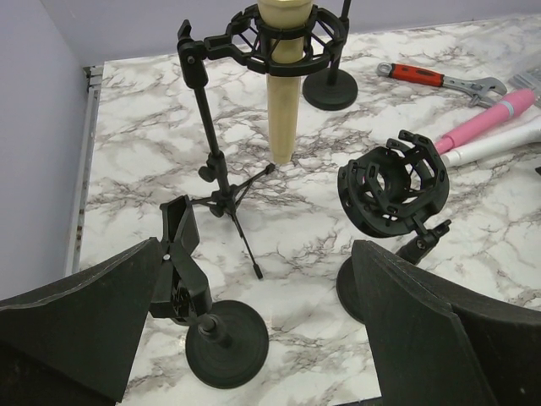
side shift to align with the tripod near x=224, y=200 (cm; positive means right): -6
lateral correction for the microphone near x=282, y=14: right
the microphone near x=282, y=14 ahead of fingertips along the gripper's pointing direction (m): 0.19
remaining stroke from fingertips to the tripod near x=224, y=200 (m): 0.23
